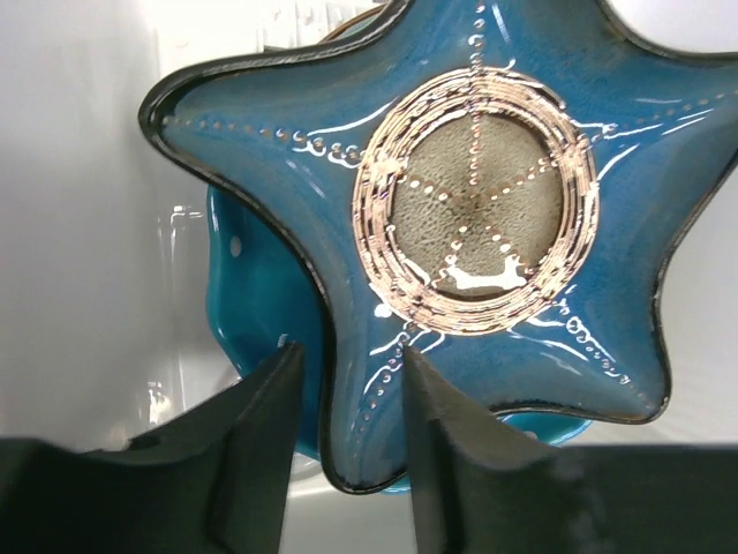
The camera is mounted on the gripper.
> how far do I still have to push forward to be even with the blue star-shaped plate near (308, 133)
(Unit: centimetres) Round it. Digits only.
5
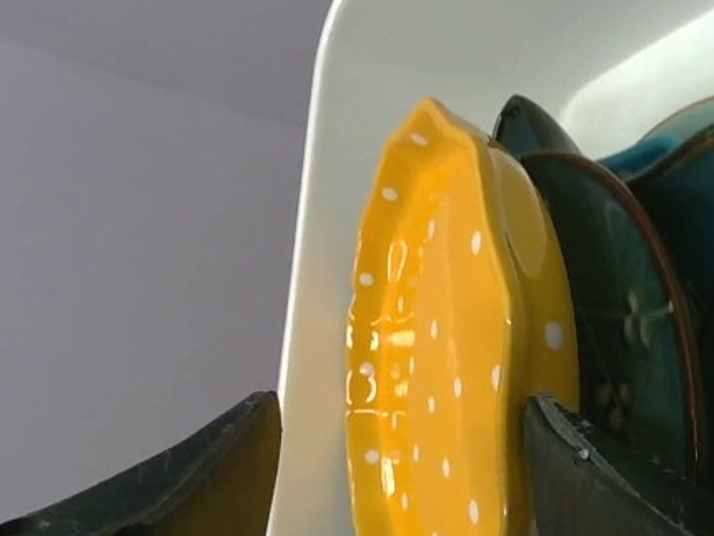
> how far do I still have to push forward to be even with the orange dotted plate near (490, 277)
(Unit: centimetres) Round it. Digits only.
3
